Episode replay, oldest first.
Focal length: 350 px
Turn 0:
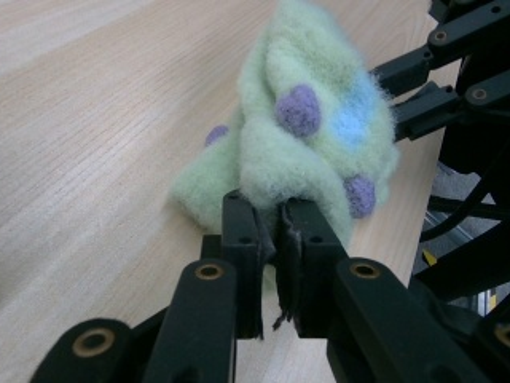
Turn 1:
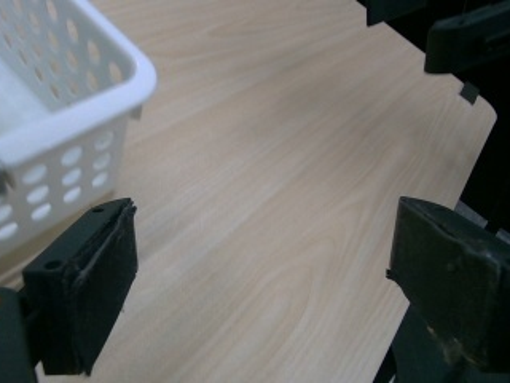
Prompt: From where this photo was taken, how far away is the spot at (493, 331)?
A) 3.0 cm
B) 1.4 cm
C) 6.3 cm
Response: C)

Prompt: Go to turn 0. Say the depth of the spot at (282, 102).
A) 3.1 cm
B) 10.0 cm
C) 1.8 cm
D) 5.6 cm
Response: B)

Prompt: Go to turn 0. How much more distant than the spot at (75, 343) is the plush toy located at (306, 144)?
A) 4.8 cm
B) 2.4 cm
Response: A)

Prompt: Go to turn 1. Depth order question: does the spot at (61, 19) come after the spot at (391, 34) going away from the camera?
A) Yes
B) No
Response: B)

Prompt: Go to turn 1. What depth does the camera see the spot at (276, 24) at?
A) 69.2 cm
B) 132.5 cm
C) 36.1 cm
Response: C)

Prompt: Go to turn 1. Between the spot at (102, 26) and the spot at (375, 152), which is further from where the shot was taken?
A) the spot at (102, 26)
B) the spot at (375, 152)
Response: B)

